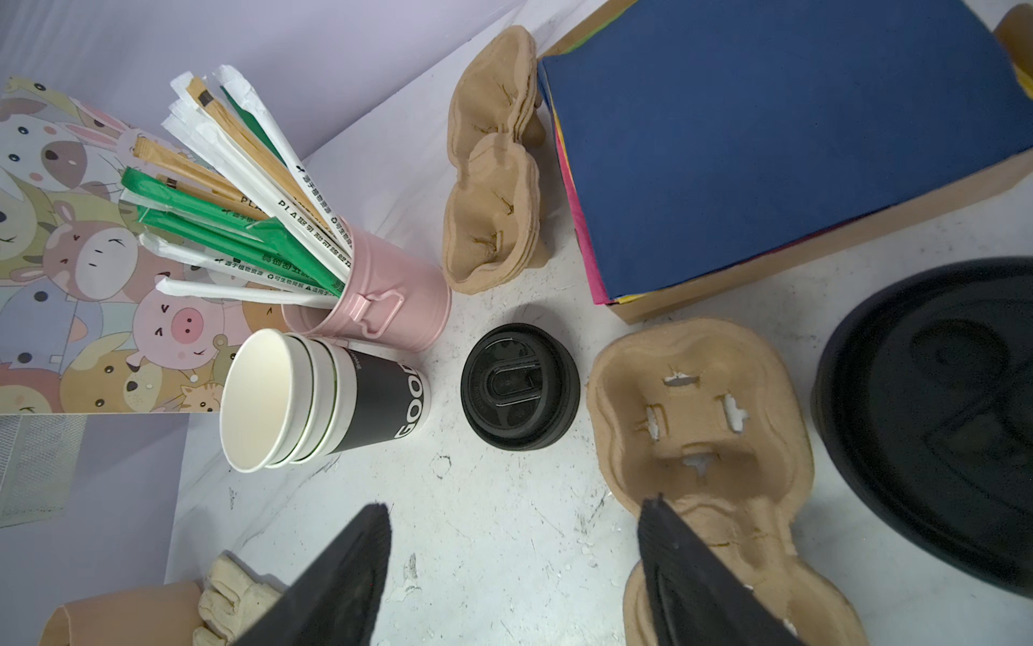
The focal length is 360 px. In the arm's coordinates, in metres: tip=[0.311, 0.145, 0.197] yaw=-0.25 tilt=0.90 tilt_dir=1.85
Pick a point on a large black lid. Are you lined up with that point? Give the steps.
Large black lid: pixel (938, 415)
Where the gripper would land if lowered vertically: (648, 468)
Error right in the image ≈ 0.103 m
Error up in the image ≈ 0.026 m
Image right, in the arm's axes = (cos(yaw), sin(yaw)) = (cos(-0.25), sin(-0.25)) = (0.969, -0.247)
Image up, in the arm's axes = (-sin(yaw), cos(yaw)) = (0.247, 0.969)
Move = error right · image right + error up · image up = 0.103 · (0.969, -0.247) + 0.026 · (0.247, 0.969) = (0.106, 0.000) m
Target = tip + move = (0.311, 0.145) + (0.106, 0.000) = (0.417, 0.145) m
Distance to move = √(0.106² + 0.000²) = 0.106 m
Lined up (within 0.02 m)? 0.106 ≥ 0.02, so no
